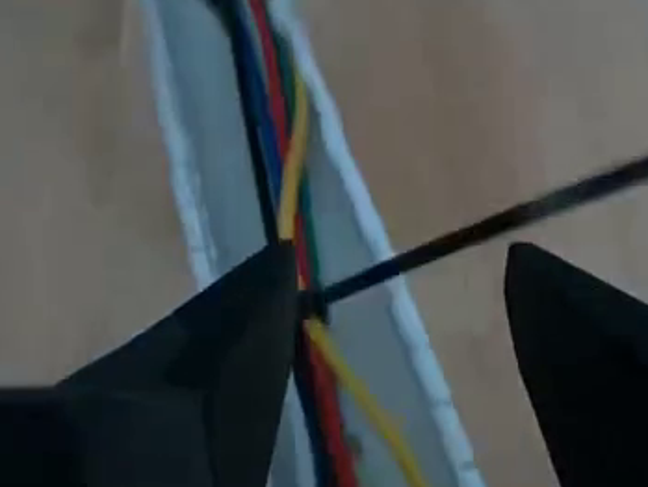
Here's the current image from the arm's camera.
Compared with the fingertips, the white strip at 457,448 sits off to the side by 0.022 m to the right.
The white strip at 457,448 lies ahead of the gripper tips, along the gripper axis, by 0.044 m.
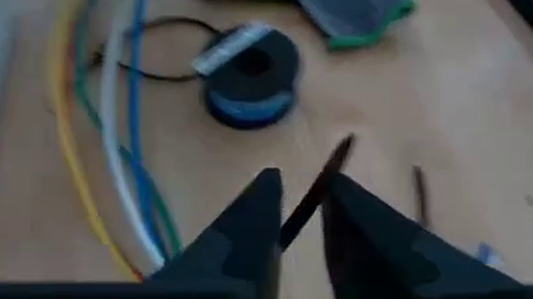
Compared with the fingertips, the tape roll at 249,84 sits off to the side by 0.017 m to the left.
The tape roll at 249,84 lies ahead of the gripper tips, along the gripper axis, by 0.191 m.
